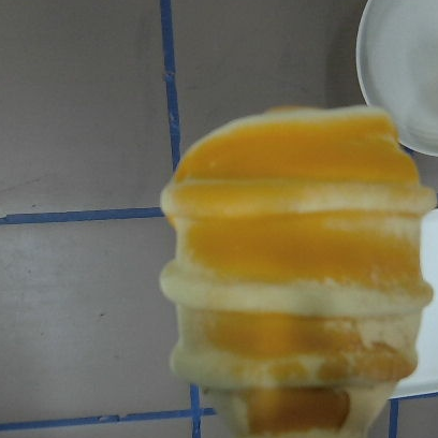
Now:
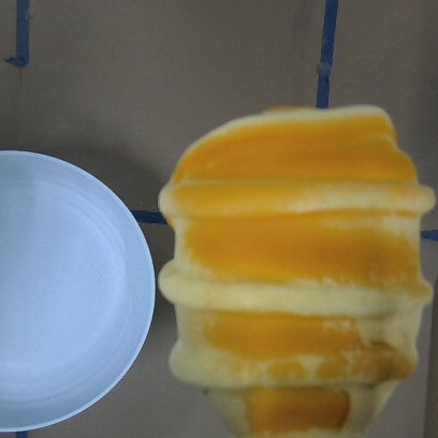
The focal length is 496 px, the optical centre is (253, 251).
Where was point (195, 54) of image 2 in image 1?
[56, 76]
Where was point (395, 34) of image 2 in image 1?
[226, 39]
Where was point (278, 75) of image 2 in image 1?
[131, 86]
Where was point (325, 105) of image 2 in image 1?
[176, 107]
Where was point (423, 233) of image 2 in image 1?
hidden
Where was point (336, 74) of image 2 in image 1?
[180, 80]
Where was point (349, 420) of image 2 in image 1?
on the gripper
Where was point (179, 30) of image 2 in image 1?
[39, 58]
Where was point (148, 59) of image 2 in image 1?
[17, 86]
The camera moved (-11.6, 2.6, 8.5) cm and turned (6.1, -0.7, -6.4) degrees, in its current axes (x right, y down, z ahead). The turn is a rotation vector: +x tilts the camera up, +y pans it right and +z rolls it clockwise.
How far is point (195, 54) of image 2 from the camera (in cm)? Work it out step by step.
In image 1: (56, 76)
Lens distortion: small
With the camera's turn undone = (56, 76) rotated by (-6.1, 0.7, 6.4) degrees = (86, 114)
Parallax in x = 86 − 195 = -109 px
Pixels from centre = 86 − 253 = -167 px
Depth = (focal length × move right − pixels from centre × move ahead) ÷ parallax = (496 × (-11.6) − (-167) × 8.5) ÷ (-109) = (-5753.6 − (-1419.5)) ÷ (-109) = -4334.1 ÷ (-109) = 39.8 cm
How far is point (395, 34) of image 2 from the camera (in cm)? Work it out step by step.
In image 1: (226, 39)
Lens distortion: small
With the camera's turn undone = (226, 39) rotated by (-6.1, 0.7, 6.4) degrees = (253, 98)
Parallax in x = 253 − 395 = -142 px
Pixels from centre = 253 − 253 = 0 px
Depth = (focal length × move right − pixels from centre × move ahead) ÷ parallax = (496 × (-11.6) − 0 × 8.5) ÷ (-142) = (-5753.6 − 0) ÷ (-142) = -5753.6 ÷ (-142) = 40.5 cm
